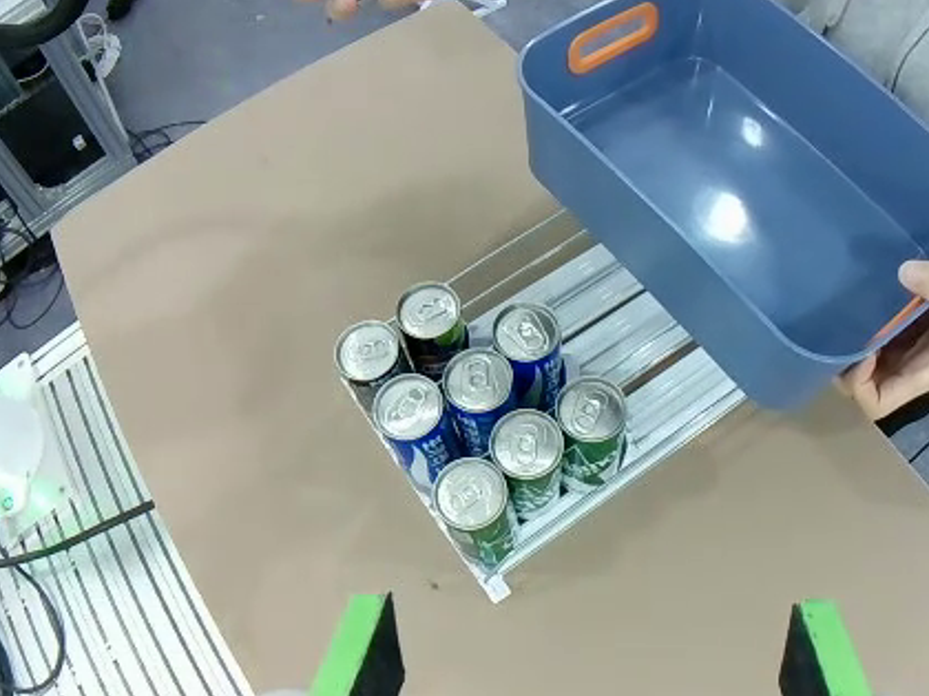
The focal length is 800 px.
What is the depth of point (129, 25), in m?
2.16
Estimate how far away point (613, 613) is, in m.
0.65
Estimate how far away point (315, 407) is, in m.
0.72
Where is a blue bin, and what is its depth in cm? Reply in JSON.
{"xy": [753, 177], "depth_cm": 53.8}
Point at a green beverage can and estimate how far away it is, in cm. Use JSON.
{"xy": [591, 409], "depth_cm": 56.6}
